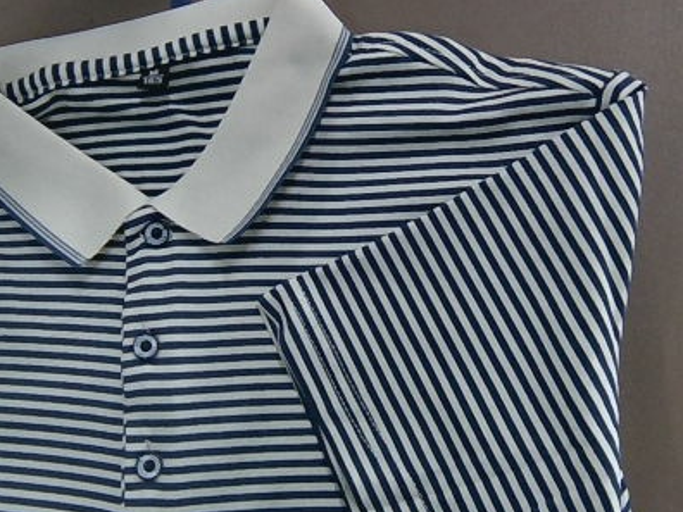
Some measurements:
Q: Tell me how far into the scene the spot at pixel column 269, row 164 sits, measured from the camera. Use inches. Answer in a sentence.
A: Along the camera's viewing axis, the spot at pixel column 269, row 164 is 13.7 inches out.
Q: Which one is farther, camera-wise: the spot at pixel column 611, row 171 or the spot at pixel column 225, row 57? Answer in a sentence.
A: Out of the spot at pixel column 611, row 171 and the spot at pixel column 225, row 57, the one further from the camera is the spot at pixel column 225, row 57.
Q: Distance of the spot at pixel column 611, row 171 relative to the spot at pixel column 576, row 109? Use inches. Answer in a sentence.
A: As the crow flies, the spot at pixel column 576, row 109 to the spot at pixel column 611, row 171 is 1.2 inches.
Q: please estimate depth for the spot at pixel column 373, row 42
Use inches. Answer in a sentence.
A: The camera's distance to the spot at pixel column 373, row 42 comes out to 13.8 inches.
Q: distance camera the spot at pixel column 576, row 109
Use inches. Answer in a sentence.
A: The estimated depth of the spot at pixel column 576, row 109 from the camera is 12.9 inches.
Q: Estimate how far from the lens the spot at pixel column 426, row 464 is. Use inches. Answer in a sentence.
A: Looking through the camera, the spot at pixel column 426, row 464 is about 12.3 inches away.
